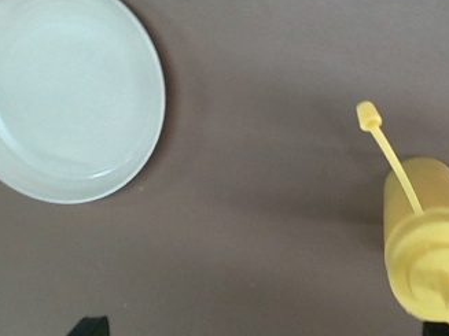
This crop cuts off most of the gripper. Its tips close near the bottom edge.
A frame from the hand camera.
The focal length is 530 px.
For the plate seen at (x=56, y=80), give the up-or-down offset from the gripper's boresight in the wrist image. [m]
It's 0.077 metres up.
Robot self-check: advance 0.2 metres in gripper direction; still short of the yellow squeeze bottle?
No
Which direction, left or right, aligns the end effector with the plate?
I'd say left.
do i go right to grab the yellow squeeze bottle?
Yes
How far in the gripper's pointing direction does the plate lie beyond the fingertips? [m]
That'd be 0.320 metres.
